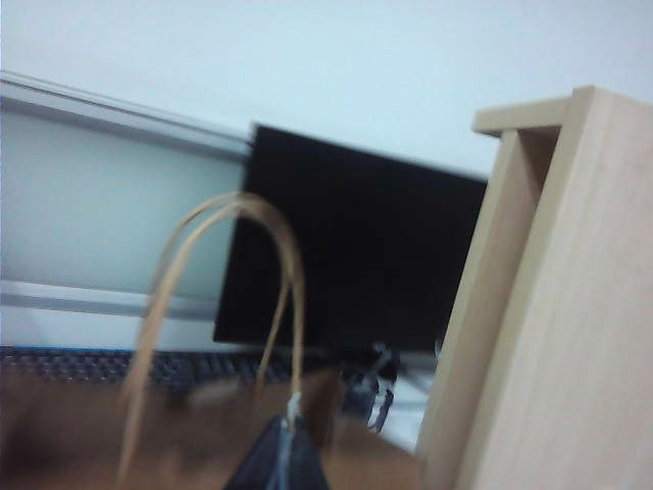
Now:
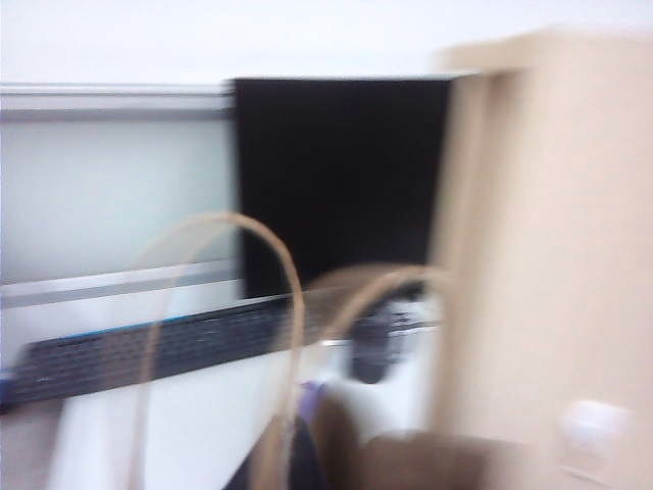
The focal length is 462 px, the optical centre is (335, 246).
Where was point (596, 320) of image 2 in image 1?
[620, 390]
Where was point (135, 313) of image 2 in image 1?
[99, 338]
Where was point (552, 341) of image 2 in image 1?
[575, 405]
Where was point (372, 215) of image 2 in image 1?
[368, 281]
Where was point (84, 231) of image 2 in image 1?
[71, 240]
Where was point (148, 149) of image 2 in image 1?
[160, 173]
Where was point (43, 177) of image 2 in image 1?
[47, 177]
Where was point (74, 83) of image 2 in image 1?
[106, 95]
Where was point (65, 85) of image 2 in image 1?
[97, 94]
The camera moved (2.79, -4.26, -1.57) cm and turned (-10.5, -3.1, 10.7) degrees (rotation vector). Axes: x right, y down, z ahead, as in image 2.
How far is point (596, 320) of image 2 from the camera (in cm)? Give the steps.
In image 1: (620, 390)
Lens distortion: small
Without the rotation = (620, 390) rotated by (10.5, 3.1, -10.7) degrees = (661, 248)
Shift in y = 248 - 320 = -72 px
Pixels from centre = 248 - 246 = 2 px
Depth = (focal length * move down - pixels from centre * move ahead) / shift = (462 * (-4.26) - 2 * (-1.57)) / (-72) = (-1968.12 - (-3.14)) / (-72) = -1964.98 / (-72) = 27.3 cm
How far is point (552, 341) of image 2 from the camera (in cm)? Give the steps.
In image 1: (575, 405)
Lens distortion: small
Without the rotation = (575, 405) rotated by (10.5, 3.1, -10.7) degrees = (616, 270)
Shift in y = 270 - 341 = -71 px
Pixels from centre = 270 - 246 = 24 px
Depth = (focal length * move down - pixels from centre * move ahead) / shift = (462 * (-4.26) - 24 * (-1.57)) / (-71) = (-1968.12 - (-37.68)) / (-71) = -1930.44 / (-71) = 27.2 cm
